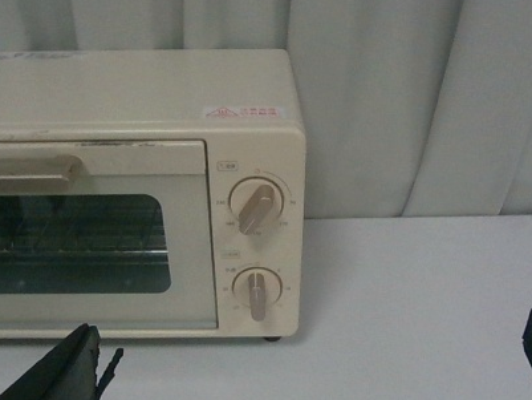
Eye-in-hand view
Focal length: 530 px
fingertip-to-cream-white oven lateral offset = 11.3 cm left
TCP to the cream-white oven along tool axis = 23.6 cm
